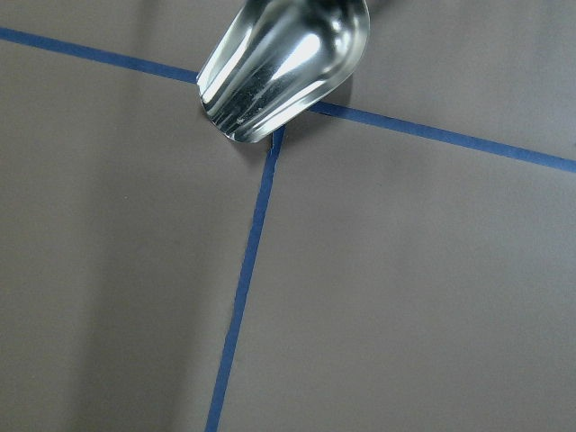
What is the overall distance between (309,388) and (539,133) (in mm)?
298

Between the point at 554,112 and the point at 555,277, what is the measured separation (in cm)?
14.5

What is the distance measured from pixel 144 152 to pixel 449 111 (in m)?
0.263

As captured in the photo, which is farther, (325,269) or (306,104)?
(325,269)

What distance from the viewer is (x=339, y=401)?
1.178 feet

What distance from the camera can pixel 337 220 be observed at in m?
0.357

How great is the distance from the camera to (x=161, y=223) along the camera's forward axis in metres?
0.351

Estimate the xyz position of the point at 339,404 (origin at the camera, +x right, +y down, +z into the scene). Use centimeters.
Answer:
(4.4, 16.4, 35.9)

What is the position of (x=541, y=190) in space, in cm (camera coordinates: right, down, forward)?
(22.0, -2.1, 36.3)

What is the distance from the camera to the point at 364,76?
1.168 feet

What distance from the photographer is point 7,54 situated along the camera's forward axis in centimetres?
34.4

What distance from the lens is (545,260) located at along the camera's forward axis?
364 millimetres

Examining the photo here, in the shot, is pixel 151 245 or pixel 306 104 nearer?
pixel 306 104

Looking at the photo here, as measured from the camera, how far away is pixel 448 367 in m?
0.362

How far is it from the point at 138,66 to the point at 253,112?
0.352ft

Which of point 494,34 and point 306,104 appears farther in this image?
point 494,34

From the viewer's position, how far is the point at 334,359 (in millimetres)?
358

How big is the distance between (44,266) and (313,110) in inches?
10.32

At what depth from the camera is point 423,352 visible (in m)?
0.361

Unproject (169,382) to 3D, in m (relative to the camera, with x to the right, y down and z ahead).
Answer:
(-0.102, 0.143, 0.354)

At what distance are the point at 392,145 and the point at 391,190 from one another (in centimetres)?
3.9
